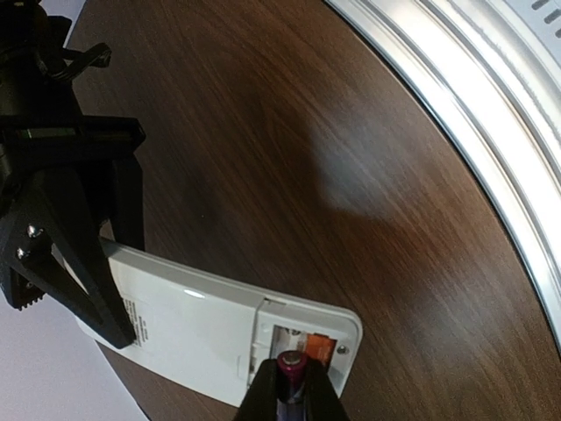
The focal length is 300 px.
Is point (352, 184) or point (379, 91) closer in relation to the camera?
point (379, 91)

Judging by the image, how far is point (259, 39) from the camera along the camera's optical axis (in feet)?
0.654

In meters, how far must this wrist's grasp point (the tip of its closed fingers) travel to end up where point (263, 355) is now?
0.011

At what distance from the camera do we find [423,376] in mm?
198

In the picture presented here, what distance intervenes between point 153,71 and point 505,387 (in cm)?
43.5

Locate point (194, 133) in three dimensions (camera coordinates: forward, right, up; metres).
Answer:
(0.247, -0.084, 0.076)

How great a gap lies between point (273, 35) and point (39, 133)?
17.5cm

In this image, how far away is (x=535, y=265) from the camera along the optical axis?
145mm

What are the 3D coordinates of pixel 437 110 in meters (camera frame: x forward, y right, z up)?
(0.158, 0.093, 0.067)

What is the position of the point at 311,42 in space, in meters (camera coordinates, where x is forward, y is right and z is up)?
(0.182, 0.017, 0.124)

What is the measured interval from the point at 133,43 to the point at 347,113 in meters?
0.265

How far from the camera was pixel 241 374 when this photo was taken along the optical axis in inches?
3.92

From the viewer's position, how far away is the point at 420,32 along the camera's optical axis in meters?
0.149

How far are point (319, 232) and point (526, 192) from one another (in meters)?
0.146

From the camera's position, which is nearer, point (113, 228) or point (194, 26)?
point (113, 228)

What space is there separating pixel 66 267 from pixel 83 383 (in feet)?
1.919

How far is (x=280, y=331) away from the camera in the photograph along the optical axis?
0.095 metres

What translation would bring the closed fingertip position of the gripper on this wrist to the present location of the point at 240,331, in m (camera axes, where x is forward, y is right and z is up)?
(0.002, -0.017, 0.015)

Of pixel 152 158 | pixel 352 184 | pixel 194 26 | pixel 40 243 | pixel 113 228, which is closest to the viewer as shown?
pixel 40 243

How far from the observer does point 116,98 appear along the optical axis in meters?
0.296

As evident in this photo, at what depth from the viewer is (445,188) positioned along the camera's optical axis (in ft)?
0.545

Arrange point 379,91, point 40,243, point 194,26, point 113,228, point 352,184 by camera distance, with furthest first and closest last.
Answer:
1. point 194,26
2. point 352,184
3. point 379,91
4. point 113,228
5. point 40,243

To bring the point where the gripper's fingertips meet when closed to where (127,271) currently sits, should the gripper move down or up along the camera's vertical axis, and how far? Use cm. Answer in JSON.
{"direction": "up", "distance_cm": 3.3}

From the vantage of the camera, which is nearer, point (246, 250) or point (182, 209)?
point (246, 250)

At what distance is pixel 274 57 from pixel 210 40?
7.0 centimetres

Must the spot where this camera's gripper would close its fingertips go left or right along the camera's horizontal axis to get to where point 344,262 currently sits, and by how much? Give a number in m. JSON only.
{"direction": "right", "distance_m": 0.040}

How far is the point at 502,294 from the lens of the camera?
6.28 inches
